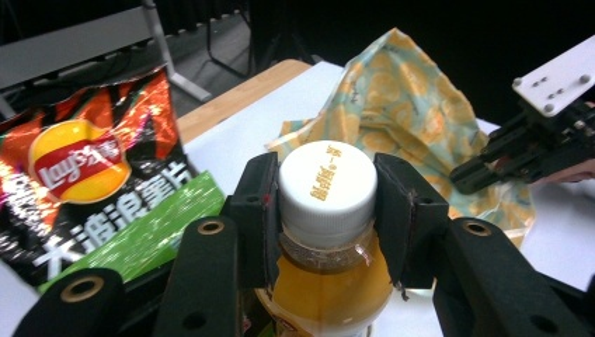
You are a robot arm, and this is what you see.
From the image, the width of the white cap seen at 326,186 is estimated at 2.8 centimeters.
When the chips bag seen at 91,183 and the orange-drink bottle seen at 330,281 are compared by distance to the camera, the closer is the orange-drink bottle.
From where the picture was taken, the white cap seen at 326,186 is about 9.2 centimeters away.
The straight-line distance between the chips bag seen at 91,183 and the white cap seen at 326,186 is 17.8 centimeters.
